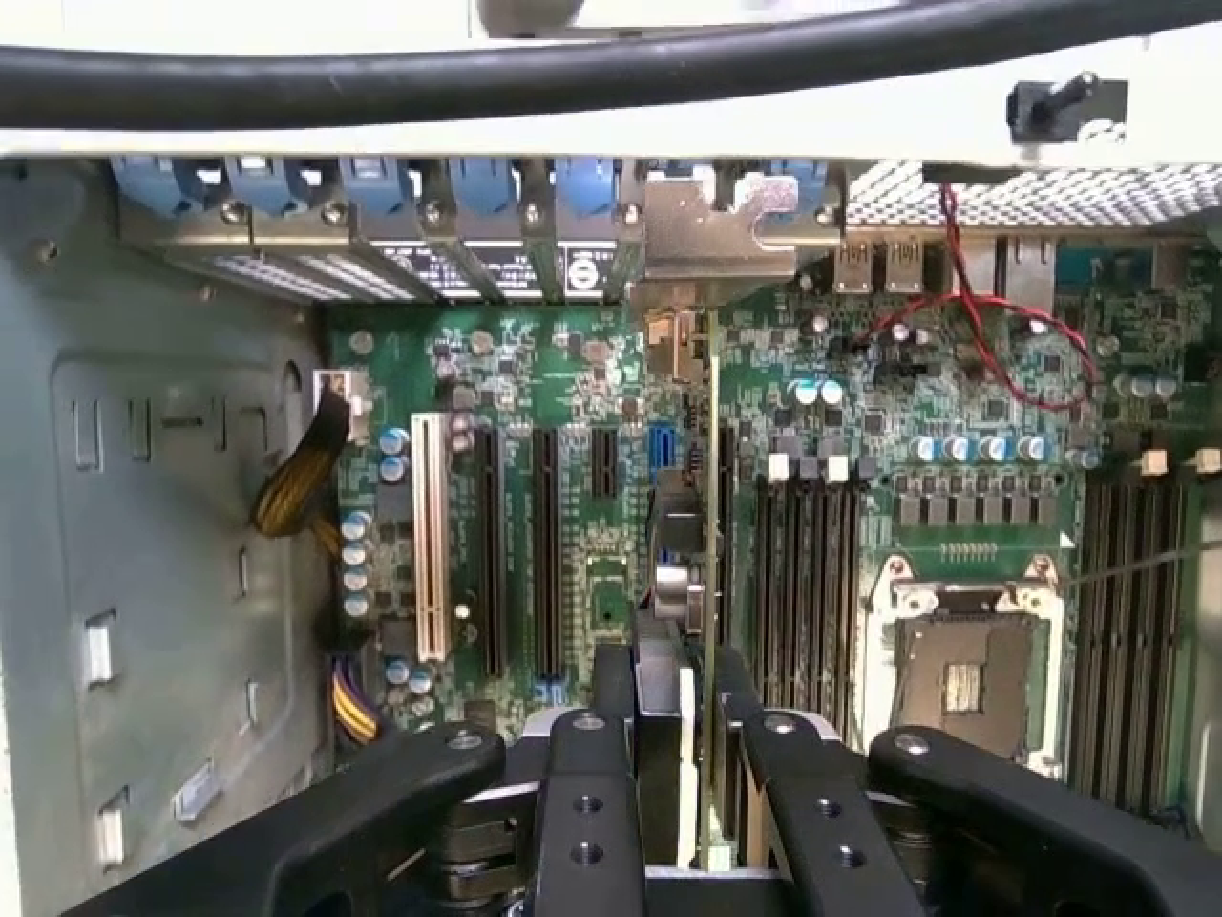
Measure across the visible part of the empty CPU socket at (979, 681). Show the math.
Actual size ~ 5.0 cm
Edges: (899, 674), (1024, 686)
Size in pixels = sqrt((1024 - 899)**2 + (686 - 674)**2) = 126 px
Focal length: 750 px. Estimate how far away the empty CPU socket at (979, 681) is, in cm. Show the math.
Depth = focal length * actual size / size in pixels = 750 * 5.0 / 126 = 29.8 cm
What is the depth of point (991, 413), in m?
0.27
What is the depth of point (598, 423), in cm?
27.1
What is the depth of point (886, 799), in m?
0.10
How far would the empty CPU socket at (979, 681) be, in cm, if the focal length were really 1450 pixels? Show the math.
Depth = focal length * actual size / size in pixels = 1450 * 5.0 / 126 = 57.5 cm
